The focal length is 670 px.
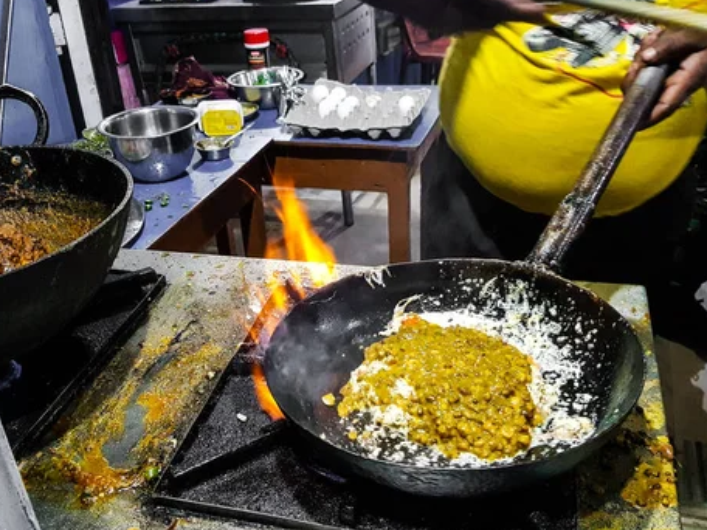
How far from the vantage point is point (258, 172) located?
2779 mm

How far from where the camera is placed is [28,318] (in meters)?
0.88

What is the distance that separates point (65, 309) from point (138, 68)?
3.43m

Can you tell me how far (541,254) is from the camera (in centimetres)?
111

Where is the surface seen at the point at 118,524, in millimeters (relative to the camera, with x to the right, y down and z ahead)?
(-300, 332, 837)

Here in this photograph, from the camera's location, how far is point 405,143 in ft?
8.77

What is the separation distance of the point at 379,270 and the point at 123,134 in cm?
186

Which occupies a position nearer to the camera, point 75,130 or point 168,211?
point 168,211

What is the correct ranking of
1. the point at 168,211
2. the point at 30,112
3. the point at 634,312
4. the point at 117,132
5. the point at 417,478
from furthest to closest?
1. the point at 30,112
2. the point at 117,132
3. the point at 168,211
4. the point at 634,312
5. the point at 417,478

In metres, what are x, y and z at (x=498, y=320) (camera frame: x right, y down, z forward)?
(0.25, 0.10, 1.17)

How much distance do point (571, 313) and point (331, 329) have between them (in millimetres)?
398

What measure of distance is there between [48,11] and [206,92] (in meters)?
0.83

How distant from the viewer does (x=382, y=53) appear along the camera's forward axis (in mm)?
4964

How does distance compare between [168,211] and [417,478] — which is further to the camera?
[168,211]

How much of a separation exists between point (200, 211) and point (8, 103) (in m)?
1.31

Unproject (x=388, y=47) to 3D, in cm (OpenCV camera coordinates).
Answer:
(26, -162, 505)

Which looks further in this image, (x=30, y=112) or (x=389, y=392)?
(x=30, y=112)

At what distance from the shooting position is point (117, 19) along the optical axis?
3858 millimetres

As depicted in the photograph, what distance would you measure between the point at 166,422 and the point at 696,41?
1.17 m

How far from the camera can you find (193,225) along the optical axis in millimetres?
2303

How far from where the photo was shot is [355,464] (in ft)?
2.50

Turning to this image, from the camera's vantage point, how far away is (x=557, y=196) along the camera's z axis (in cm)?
158

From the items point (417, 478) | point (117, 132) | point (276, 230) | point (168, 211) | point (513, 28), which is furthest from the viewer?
point (276, 230)
